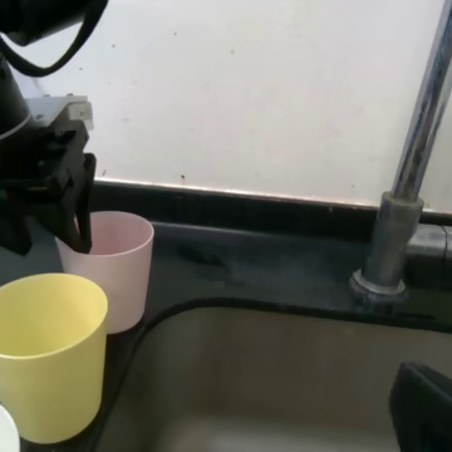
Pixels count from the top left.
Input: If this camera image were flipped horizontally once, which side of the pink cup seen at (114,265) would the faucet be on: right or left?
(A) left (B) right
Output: A
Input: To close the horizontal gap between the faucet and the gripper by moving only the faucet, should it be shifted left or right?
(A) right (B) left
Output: B
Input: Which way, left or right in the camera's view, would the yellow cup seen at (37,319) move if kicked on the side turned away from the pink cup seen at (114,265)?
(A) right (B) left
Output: A
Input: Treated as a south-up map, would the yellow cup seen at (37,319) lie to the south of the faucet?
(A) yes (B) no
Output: B
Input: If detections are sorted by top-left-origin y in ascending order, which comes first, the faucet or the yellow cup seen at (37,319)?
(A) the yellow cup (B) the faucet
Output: B
